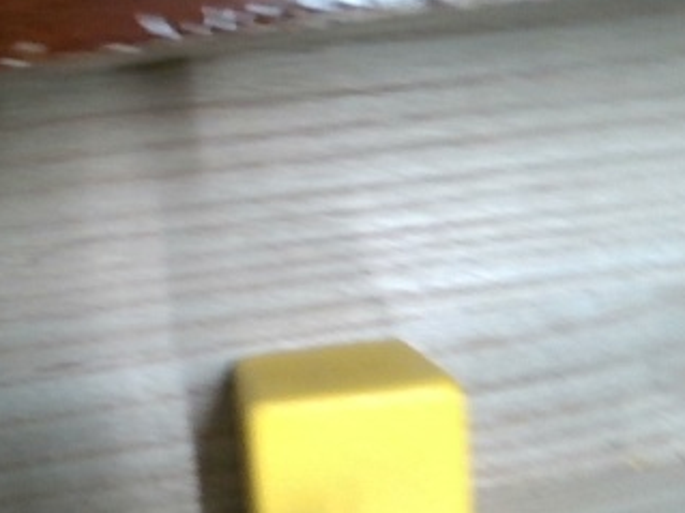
**From this vantage point, how far off is the block at pixel (351, 466)? No need to be exact.**
19 cm

**Estimate depth: point (67, 134). No need to be exact.**
21 cm

**So how far away from us is point (587, 443) in this picture? No need to be exact.**
25 cm

**If you stretched a string from the block at pixel (351, 466) straight to point (67, 134), how long would it be? No need to be exact.**
11 cm

**Camera-to-point (74, 501) range? No need to be exact.**
22 cm

